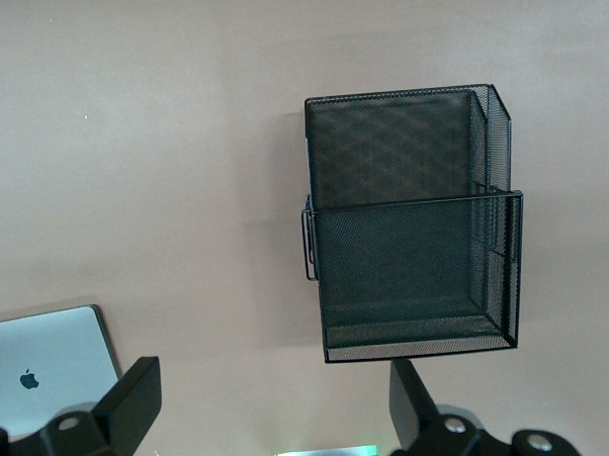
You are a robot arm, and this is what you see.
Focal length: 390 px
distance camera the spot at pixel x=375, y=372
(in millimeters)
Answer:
Approximately 673 mm.
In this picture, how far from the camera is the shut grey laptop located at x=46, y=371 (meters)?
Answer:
Depth: 0.667 m.
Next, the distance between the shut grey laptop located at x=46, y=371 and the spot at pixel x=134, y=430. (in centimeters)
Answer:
68.9 cm or so.
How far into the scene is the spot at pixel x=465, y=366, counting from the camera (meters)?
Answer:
It's roughly 0.669 m from the lens.
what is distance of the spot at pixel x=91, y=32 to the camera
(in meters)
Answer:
About 0.555 m from the camera.
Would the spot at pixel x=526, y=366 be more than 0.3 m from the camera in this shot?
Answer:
yes
